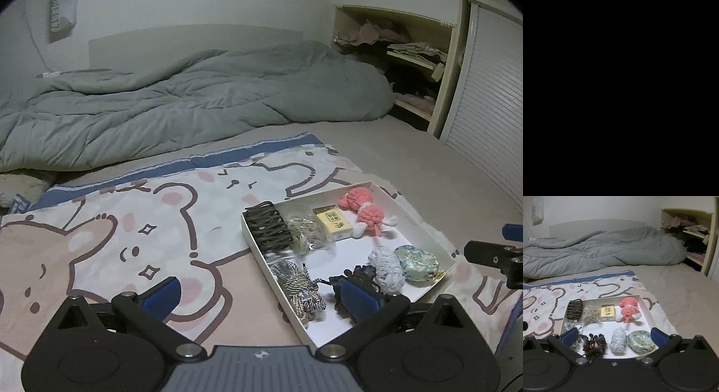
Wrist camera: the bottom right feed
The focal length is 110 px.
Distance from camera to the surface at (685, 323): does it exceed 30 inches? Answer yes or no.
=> no
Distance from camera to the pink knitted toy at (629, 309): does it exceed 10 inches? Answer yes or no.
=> yes
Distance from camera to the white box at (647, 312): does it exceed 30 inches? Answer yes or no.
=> no
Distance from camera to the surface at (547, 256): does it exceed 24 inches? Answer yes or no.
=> yes
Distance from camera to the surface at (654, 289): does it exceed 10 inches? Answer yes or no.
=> yes
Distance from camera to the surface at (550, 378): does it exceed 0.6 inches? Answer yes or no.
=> yes
